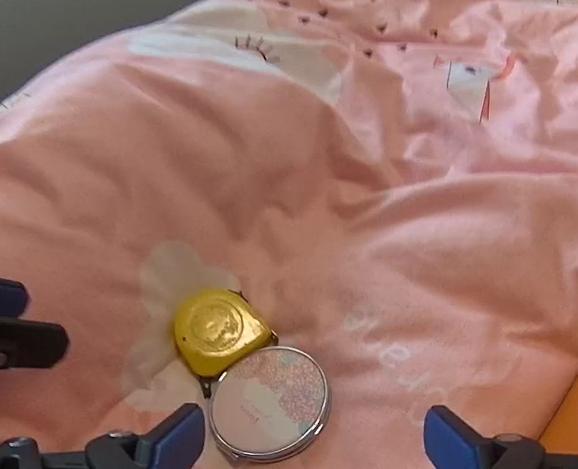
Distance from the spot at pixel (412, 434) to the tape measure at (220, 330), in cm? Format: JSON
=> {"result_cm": 13.1}
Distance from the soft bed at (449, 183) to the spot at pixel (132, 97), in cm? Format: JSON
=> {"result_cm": 22.0}
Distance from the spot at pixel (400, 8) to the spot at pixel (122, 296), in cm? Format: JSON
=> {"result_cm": 46.8}
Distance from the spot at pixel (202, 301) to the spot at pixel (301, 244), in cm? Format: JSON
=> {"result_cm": 8.4}
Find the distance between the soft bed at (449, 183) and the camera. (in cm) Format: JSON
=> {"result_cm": 30.0}
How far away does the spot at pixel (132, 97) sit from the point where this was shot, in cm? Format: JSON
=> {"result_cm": 29.5}
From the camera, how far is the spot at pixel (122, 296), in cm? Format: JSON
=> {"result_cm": 25.6}
